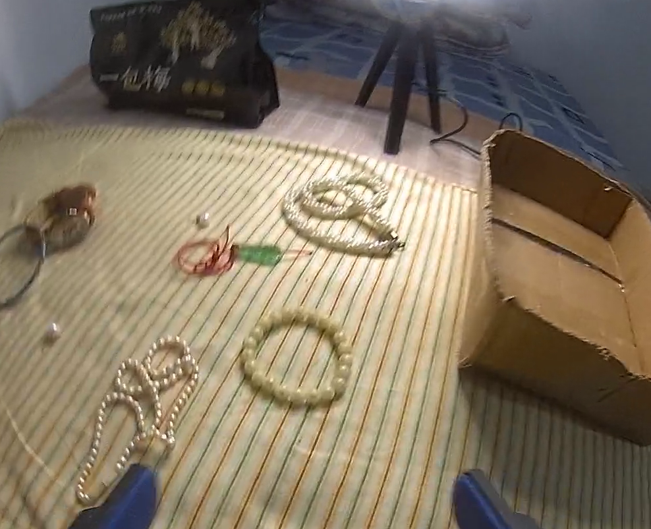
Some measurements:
Input: If you measured from the camera, would the surface at x=200, y=429 or the surface at x=224, y=366 be closer?
Output: the surface at x=200, y=429
Input: If you measured from the camera, would the surface at x=200, y=49 or the surface at x=370, y=410 be closer?
Output: the surface at x=370, y=410
Input: If you measured from the camera, would the surface at x=608, y=355 or the surface at x=491, y=67 be closer?
Output: the surface at x=608, y=355
Input: Estimate the distance from the camera to the surface at x=215, y=491.
Output: 15.7 centimetres
Input: How long would a straight line from the surface at x=491, y=67 to the surface at x=200, y=429 be?
Output: 117.5 centimetres
Input: Measure the surface at x=370, y=410 to the surface at x=215, y=491, straight line.
Output: 8.8 centimetres
